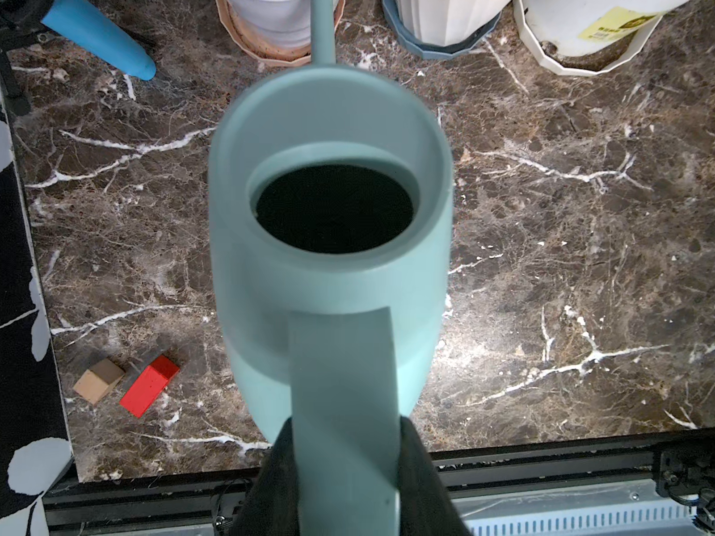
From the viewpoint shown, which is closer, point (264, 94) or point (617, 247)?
point (264, 94)

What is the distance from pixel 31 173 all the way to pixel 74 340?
0.607ft

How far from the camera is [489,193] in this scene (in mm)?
359

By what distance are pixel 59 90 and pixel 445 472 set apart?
24.67 inches

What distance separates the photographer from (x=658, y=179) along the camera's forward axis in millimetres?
369

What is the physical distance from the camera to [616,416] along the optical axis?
0.413m

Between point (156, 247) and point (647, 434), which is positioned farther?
point (647, 434)

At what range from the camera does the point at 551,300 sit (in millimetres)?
382

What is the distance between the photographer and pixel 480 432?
404mm

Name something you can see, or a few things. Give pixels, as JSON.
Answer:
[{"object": "teal watering can", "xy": [329, 232]}]

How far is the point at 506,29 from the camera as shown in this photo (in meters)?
0.334

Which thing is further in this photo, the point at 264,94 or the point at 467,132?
the point at 467,132

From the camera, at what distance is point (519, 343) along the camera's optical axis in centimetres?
38.8

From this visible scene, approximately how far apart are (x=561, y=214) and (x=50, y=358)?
662mm

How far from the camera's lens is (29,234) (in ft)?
1.101

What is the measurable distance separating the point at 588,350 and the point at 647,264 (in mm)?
123

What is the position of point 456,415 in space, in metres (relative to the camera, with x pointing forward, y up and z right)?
(0.398, -0.178, 0.128)

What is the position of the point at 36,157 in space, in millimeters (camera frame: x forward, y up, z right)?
(323, 115, -357)
